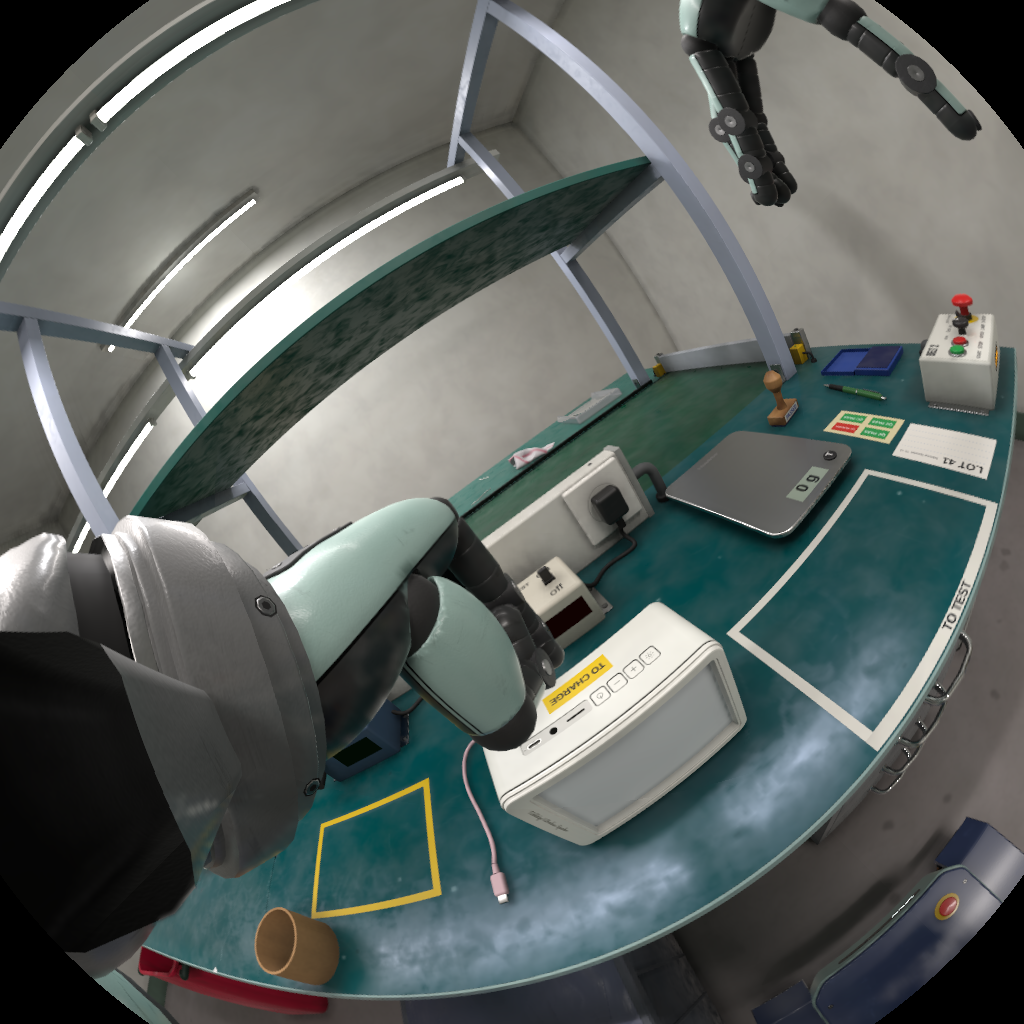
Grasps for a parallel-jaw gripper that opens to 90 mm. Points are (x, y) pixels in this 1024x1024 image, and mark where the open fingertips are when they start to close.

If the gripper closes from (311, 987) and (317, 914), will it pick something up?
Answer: Yes

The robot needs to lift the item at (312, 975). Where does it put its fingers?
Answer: [[312, 988], [318, 914]]

